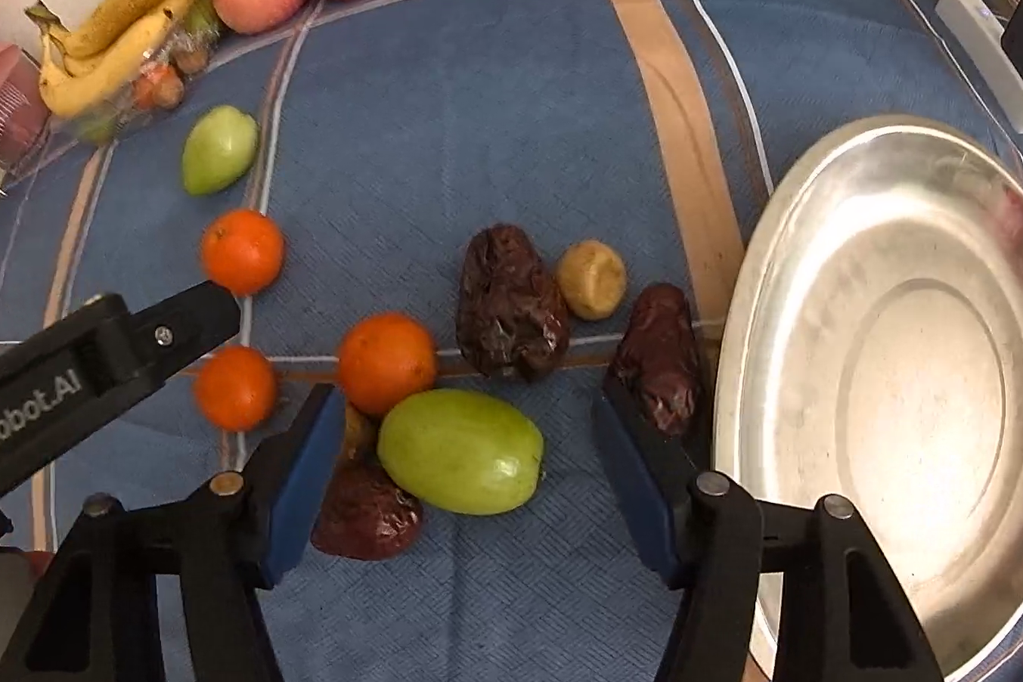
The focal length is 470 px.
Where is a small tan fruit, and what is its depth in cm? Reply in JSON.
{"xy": [591, 279], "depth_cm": 14.9}
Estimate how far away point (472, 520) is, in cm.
14.7
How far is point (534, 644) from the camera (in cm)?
12.4
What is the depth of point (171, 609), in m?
0.156
